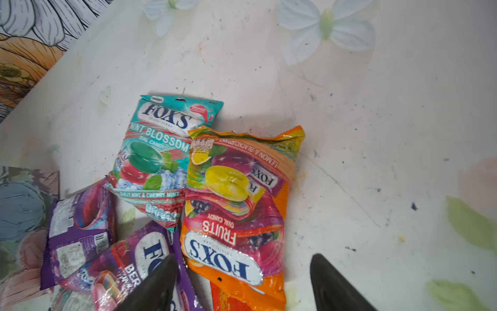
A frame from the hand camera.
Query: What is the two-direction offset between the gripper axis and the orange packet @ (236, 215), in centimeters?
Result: left: 0.5 centimeters / down: 2.7 centimeters
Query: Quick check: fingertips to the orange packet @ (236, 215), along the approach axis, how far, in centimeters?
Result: 6.6 centimeters
